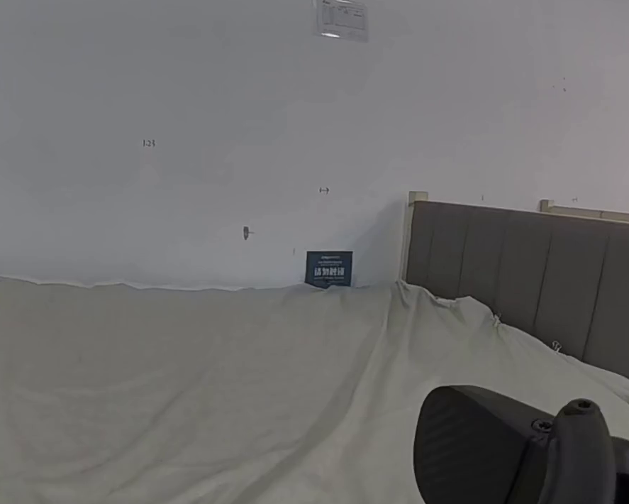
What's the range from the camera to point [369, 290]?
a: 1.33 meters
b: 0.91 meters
a
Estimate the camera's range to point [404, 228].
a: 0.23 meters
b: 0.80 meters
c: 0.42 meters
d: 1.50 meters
d
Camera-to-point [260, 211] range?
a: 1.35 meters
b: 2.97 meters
a
